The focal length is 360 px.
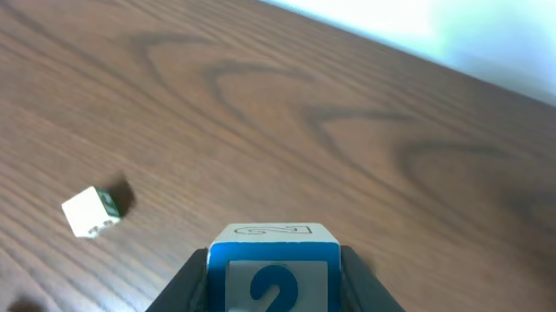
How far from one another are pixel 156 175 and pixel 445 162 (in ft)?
0.882

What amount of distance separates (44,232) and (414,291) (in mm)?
332

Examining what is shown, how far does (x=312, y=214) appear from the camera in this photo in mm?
321

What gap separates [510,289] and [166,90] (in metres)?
0.359

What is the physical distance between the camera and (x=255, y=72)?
35.7 cm

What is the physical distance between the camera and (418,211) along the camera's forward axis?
32.1 centimetres

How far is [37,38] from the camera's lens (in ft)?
1.210

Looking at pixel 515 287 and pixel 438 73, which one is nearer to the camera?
pixel 515 287

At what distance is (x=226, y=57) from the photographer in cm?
36.1

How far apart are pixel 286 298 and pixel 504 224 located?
0.311 metres

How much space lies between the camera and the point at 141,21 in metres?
0.374

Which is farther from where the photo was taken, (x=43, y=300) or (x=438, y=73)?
(x=438, y=73)

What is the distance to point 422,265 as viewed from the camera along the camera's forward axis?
0.310m

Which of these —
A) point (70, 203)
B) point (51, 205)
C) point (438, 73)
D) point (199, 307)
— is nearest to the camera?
point (199, 307)

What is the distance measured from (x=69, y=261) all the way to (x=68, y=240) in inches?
0.72

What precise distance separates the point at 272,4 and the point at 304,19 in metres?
0.039

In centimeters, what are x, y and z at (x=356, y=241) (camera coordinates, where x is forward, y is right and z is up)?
(31.5, 6.9, -7.5)

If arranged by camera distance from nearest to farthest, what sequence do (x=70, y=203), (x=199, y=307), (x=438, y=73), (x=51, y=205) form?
(x=199, y=307), (x=70, y=203), (x=51, y=205), (x=438, y=73)

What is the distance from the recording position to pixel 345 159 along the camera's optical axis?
333 millimetres

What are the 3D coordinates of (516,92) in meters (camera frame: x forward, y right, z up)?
(0.351, 0.234, 0.063)

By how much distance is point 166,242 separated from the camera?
0.315m

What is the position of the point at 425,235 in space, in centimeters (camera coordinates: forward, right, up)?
(31.6, 12.9, -6.9)
